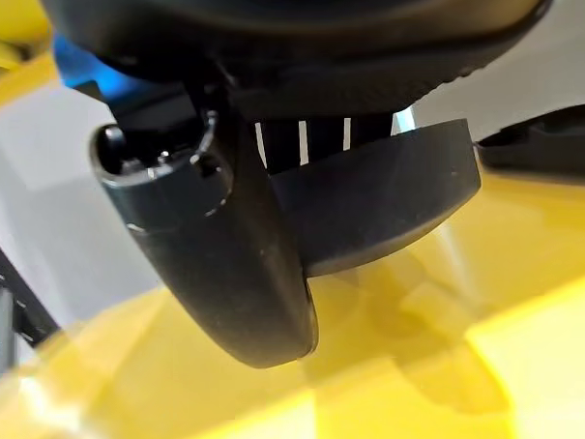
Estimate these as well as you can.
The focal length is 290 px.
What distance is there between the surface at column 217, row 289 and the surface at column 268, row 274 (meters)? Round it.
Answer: 0.01 meters
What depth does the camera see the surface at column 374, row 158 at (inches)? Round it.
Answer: 3 inches
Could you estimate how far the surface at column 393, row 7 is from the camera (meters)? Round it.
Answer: 0.04 meters
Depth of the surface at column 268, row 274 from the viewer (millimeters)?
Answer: 64 millimeters
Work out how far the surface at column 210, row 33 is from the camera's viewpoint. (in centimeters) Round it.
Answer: 4 centimeters
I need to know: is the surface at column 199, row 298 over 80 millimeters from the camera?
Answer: no
